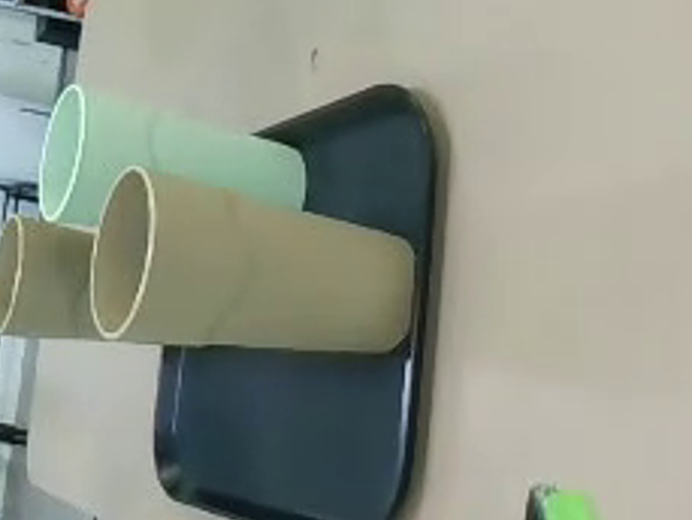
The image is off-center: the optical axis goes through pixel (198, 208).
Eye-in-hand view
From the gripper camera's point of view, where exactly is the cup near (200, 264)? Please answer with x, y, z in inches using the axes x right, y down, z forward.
(0.0, 0.8, 20.0)
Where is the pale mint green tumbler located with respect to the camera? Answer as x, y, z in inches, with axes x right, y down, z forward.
(-2.2, -2.0, 24.9)
